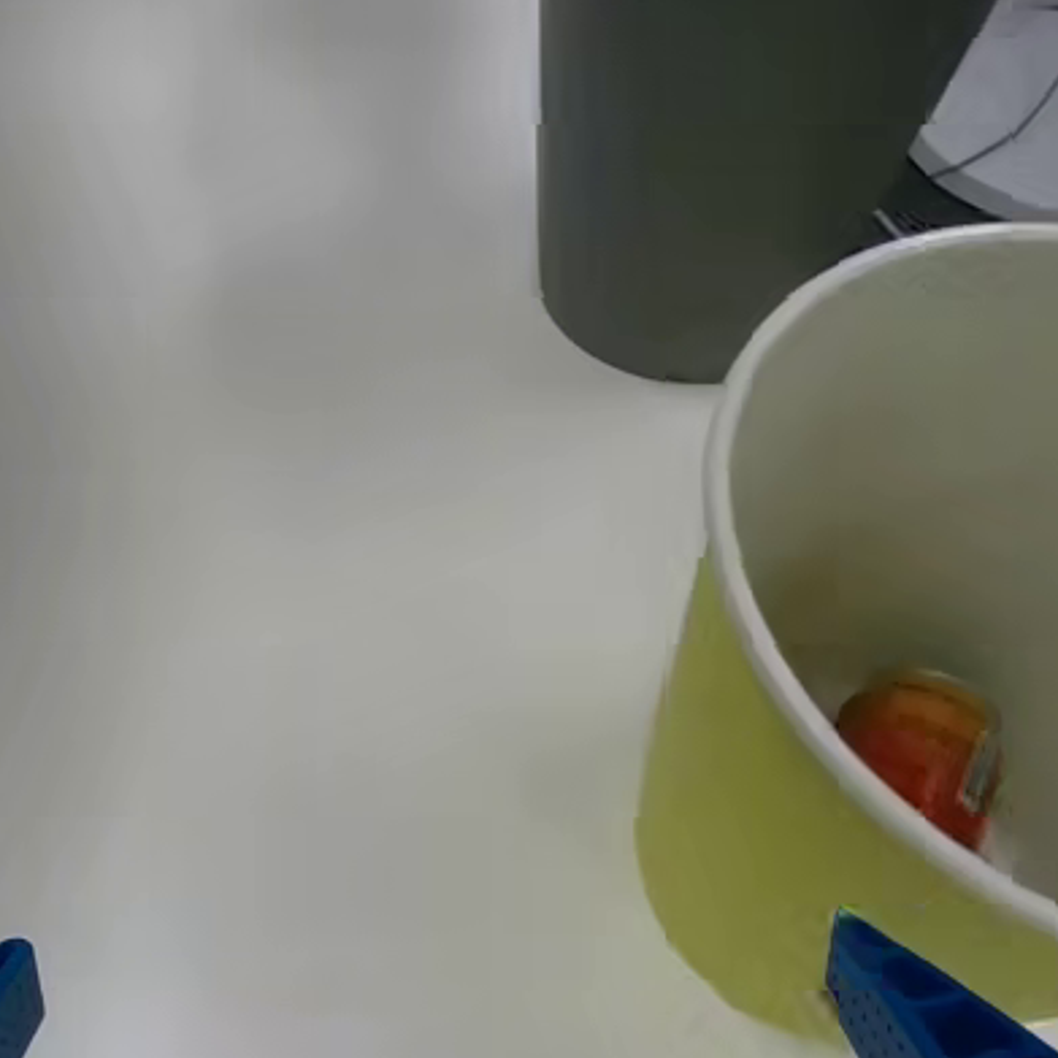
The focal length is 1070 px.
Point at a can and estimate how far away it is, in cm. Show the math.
Location: (924, 759)
Edges: (875, 683), (991, 799)
Apparent size = √((991 - 875)² + (799 - 683)²) = 164 px
Actual size ≈ 6.2 cm
Depth = focal length · actual size / apparent size = 1070 · 6.2 / 164 = 40.5 cm
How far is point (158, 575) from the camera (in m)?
0.511
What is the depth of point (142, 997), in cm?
41.6
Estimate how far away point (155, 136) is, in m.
0.669
